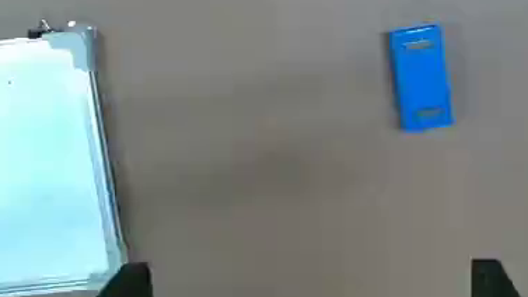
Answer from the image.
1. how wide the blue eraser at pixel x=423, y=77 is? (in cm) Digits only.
6.0
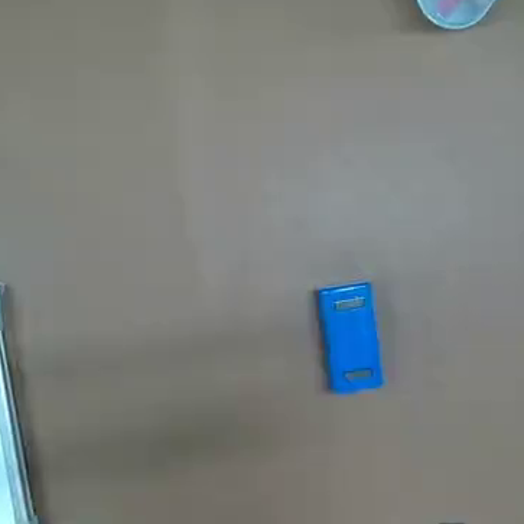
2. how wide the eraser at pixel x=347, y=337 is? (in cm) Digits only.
6.0
